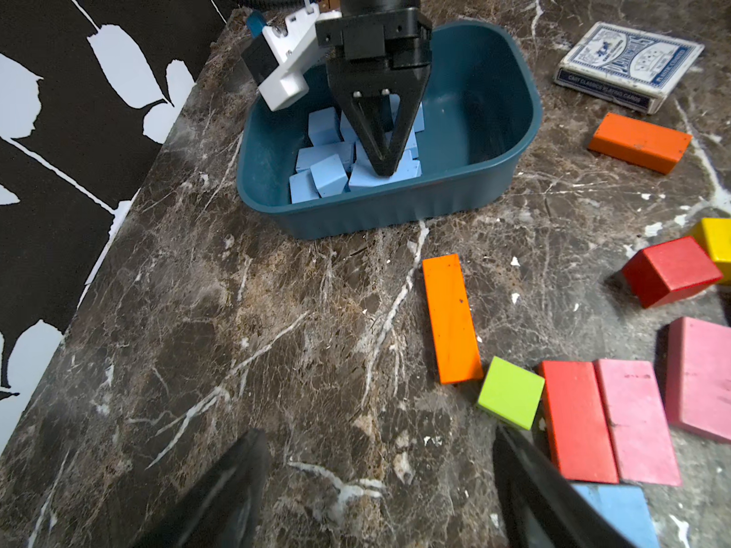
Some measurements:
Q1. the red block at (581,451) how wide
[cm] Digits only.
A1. 3.3

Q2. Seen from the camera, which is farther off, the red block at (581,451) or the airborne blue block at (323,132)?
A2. airborne blue block

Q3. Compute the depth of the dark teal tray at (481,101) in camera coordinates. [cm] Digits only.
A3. 31.0

